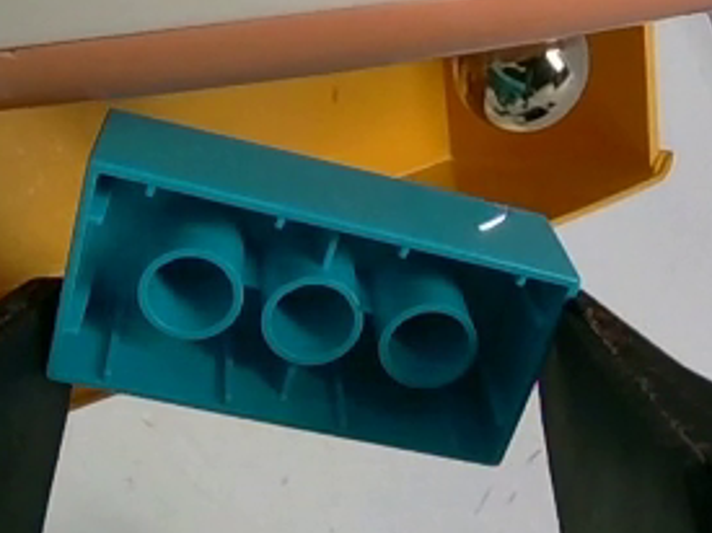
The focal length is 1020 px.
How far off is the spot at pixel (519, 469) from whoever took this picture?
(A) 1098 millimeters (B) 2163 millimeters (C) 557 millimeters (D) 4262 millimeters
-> C
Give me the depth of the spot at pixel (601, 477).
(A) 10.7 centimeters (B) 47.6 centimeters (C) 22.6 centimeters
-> A
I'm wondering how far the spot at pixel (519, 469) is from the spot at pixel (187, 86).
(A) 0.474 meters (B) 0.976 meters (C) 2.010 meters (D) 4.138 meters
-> A
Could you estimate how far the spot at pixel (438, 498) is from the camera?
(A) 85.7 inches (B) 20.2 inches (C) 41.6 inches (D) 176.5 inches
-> B
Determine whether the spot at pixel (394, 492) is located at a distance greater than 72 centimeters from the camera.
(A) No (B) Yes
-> A
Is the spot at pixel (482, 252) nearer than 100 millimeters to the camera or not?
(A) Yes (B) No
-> B
